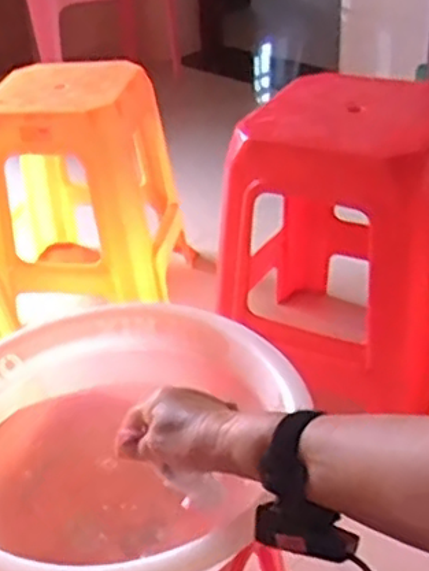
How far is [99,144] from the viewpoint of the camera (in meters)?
1.379

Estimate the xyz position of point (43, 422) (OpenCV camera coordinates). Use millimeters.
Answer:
(-194, 155, 859)

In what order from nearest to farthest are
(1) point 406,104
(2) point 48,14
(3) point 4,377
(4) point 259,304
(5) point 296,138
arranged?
(3) point 4,377 → (5) point 296,138 → (1) point 406,104 → (4) point 259,304 → (2) point 48,14

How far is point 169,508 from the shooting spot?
0.772 metres

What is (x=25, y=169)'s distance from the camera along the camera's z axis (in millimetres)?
1709

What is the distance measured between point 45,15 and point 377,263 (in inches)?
67.18

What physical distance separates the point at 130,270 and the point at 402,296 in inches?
21.69

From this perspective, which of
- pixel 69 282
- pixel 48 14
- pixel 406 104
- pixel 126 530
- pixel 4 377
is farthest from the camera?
pixel 48 14

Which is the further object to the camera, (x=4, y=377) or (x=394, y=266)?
(x=394, y=266)

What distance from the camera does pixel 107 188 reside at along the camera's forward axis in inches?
56.18

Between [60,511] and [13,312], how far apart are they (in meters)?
0.823

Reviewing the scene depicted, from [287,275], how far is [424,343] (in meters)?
0.479

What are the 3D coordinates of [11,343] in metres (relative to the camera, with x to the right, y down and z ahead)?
(-0.227, 0.064, 0.852)

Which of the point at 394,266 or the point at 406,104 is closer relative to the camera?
the point at 394,266

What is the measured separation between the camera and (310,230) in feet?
5.047

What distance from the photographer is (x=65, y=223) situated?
1.808 meters

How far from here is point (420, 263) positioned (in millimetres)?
1167

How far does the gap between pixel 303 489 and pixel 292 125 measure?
28.04 inches

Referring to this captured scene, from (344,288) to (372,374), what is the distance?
1.422 feet

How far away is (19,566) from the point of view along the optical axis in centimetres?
60.7

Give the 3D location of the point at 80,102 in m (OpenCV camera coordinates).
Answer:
(-0.246, -0.336, 1.416)

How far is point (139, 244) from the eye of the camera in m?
1.496
